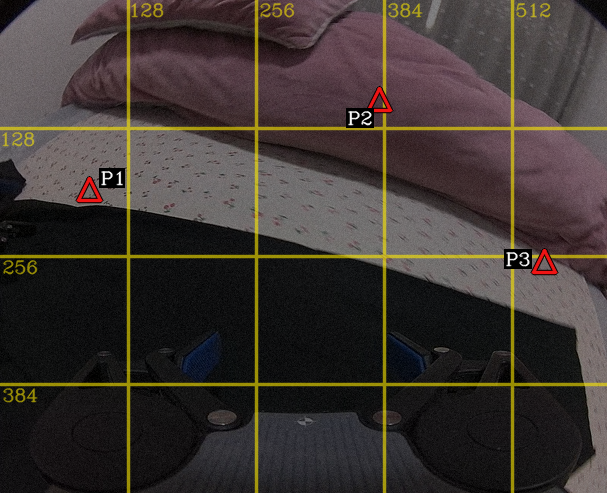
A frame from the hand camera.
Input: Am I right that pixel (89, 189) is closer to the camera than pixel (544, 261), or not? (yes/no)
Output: yes
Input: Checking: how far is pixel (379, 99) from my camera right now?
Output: 33.6 centimeters
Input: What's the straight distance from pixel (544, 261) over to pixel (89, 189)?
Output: 66.1 centimeters
